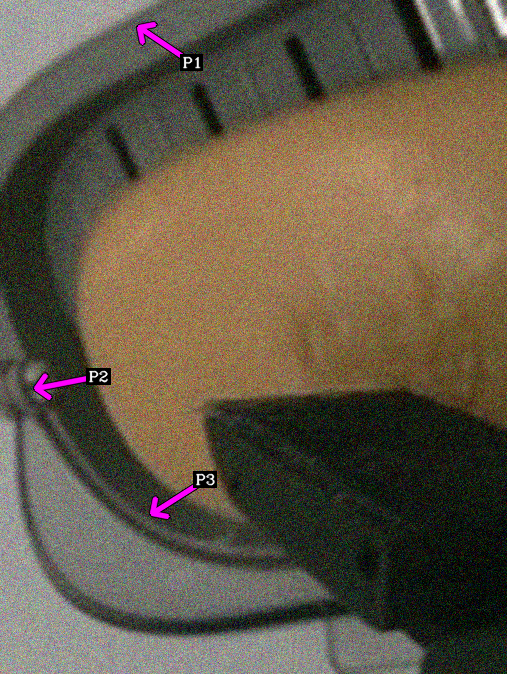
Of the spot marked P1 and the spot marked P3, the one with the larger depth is the spot marked P3.
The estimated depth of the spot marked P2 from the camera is 149 mm.
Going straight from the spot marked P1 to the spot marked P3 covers 72 mm.
